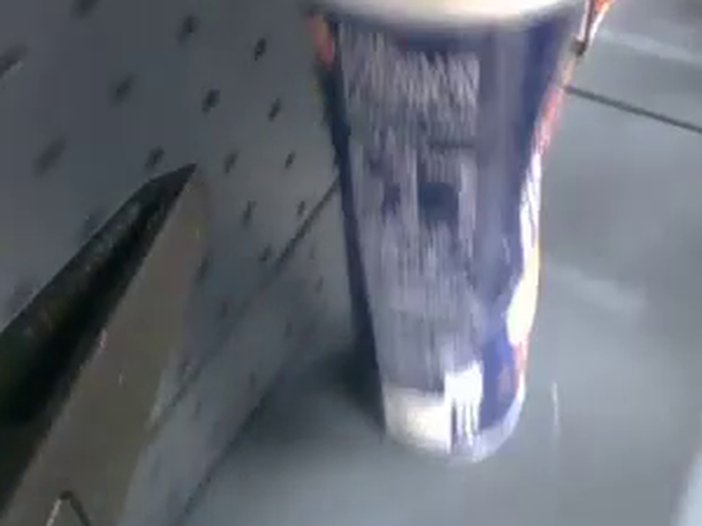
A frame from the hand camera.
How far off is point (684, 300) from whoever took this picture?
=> 31.8 cm
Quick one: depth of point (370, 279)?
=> 20.2 cm
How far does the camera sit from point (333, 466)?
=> 29.4 cm
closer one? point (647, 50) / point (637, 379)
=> point (637, 379)
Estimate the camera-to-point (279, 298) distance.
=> 31.7 cm
